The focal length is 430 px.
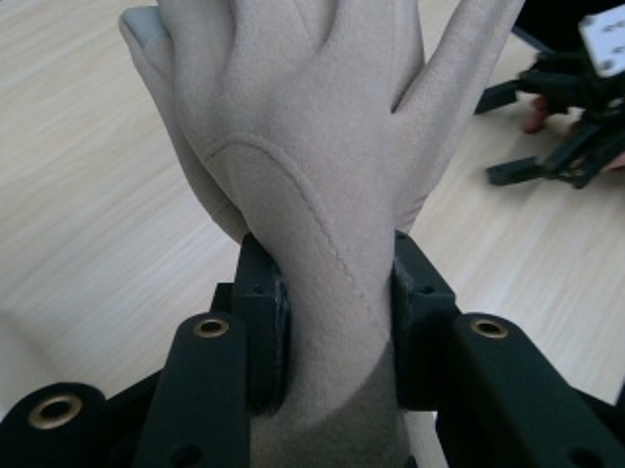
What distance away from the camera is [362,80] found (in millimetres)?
94

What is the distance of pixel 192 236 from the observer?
30.7cm

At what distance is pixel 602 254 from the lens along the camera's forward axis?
38.3 centimetres

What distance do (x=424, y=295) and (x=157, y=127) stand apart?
1.035 feet

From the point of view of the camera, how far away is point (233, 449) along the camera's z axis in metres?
0.05

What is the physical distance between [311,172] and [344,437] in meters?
0.05

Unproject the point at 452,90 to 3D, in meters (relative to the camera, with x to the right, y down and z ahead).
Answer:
(0.035, -0.037, 0.110)

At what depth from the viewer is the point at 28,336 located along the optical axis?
25.6cm

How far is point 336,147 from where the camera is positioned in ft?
0.29

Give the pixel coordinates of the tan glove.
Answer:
(313,147)

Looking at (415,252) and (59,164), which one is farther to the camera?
(59,164)

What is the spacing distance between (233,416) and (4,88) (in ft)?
1.27

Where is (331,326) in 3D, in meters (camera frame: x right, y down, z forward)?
(0.004, 0.018, 0.084)

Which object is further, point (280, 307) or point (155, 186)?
point (155, 186)

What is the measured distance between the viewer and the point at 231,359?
0.06 metres

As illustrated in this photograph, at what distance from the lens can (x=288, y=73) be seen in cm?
9.2

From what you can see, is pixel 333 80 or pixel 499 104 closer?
pixel 333 80

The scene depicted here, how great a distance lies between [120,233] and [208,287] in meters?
0.07
